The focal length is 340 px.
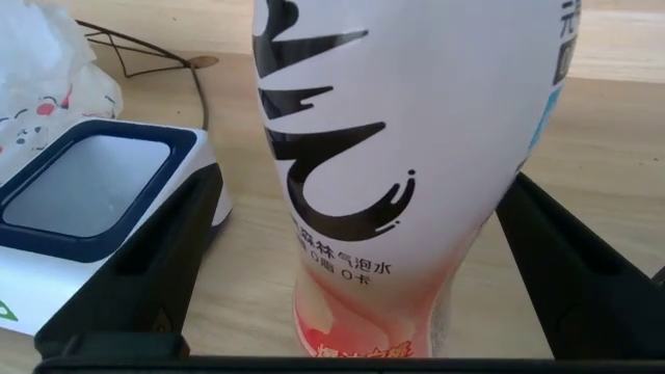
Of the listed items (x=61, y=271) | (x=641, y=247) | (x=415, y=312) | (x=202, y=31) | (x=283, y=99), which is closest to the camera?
(x=283, y=99)

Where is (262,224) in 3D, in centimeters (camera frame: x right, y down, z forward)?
(-4.9, 2.7, 24.2)

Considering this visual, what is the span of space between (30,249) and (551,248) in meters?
0.20

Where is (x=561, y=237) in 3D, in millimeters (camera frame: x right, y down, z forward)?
(60, 13, 87)

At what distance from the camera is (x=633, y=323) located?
0.07 metres

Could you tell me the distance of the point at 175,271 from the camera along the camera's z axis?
0.08 meters

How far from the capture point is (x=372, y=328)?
10.5cm

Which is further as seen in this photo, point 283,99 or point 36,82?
point 36,82

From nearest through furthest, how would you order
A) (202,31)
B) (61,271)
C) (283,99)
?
(283,99) → (61,271) → (202,31)

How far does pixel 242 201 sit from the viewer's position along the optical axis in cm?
25.9

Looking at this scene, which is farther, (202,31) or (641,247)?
(202,31)

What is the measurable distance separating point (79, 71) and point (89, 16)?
23.6 centimetres

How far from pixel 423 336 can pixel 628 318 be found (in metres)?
0.06

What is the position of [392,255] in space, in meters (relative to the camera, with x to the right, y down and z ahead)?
(0.014, 0.016, 0.079)

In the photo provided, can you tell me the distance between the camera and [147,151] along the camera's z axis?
19.6 centimetres

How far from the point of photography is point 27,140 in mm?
232

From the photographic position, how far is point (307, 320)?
0.398ft

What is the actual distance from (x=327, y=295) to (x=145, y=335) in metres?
0.05

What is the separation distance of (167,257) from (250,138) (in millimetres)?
252

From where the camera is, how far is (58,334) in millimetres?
61

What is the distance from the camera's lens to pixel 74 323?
0.06 meters

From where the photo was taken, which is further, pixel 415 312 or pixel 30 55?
pixel 30 55

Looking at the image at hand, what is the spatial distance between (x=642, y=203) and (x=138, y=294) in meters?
0.33
